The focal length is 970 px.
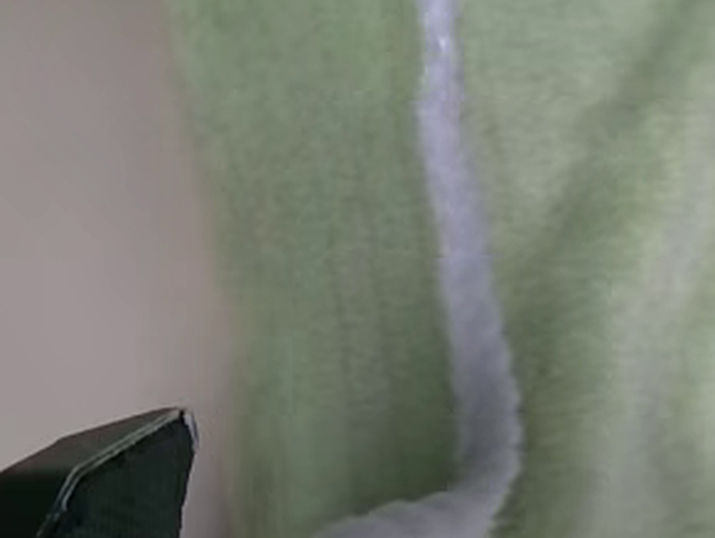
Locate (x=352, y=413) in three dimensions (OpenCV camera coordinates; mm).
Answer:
(-1, 25, 162)

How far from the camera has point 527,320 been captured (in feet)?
0.611

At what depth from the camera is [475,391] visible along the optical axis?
0.174 m

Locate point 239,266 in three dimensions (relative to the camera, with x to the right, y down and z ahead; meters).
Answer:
(-0.019, 0.000, 0.167)

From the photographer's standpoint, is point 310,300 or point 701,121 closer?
point 310,300

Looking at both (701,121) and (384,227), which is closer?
(384,227)

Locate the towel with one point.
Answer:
[524,522]

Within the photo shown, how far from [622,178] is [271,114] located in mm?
83

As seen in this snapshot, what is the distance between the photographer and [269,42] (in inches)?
7.22

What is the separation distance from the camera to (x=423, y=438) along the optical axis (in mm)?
165

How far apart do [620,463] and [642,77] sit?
96 millimetres

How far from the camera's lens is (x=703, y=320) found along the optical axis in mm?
214

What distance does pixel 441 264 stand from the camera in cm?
18.1

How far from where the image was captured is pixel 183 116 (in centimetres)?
17.3

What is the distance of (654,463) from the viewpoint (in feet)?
0.632

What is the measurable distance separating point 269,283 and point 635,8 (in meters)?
0.127

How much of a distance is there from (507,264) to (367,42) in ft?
0.165
